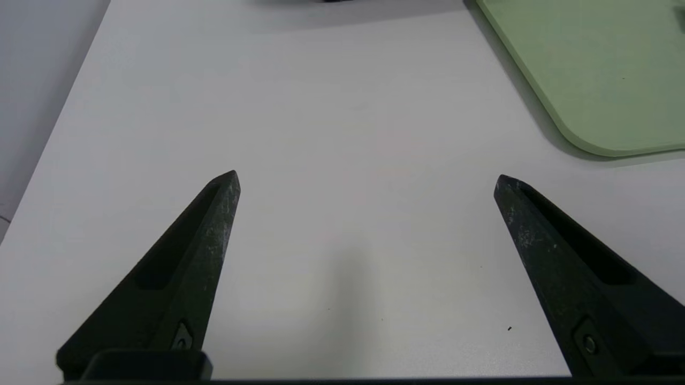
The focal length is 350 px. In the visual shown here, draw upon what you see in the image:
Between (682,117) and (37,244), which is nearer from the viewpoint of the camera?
(37,244)

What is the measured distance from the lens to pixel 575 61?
0.316 m

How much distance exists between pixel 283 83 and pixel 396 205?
166 millimetres

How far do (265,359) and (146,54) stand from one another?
337 millimetres

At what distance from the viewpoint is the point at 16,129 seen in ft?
0.939

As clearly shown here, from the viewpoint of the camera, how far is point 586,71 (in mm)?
308

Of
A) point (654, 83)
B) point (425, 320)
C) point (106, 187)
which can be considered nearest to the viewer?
point (425, 320)

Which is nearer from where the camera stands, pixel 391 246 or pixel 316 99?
pixel 391 246

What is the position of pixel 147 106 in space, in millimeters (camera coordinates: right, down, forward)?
(-180, -82, 318)

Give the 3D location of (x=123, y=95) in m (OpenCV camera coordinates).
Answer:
(-0.210, -0.095, 0.328)

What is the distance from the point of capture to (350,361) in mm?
193

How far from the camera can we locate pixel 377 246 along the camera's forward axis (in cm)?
23.0

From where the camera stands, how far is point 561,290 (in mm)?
88

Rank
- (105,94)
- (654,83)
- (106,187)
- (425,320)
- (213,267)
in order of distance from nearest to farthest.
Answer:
1. (213,267)
2. (425,320)
3. (106,187)
4. (654,83)
5. (105,94)

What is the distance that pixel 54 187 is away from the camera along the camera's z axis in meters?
0.272

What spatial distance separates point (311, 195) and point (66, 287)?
0.570 feet

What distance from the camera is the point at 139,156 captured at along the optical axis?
0.285 meters

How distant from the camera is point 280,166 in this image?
0.889ft

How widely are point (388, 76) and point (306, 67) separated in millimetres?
80

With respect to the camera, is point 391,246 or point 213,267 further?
point 391,246

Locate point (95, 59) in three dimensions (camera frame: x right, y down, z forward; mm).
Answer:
(-262, -144, 363)

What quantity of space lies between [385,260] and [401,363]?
61 millimetres

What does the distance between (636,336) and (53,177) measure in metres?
0.364
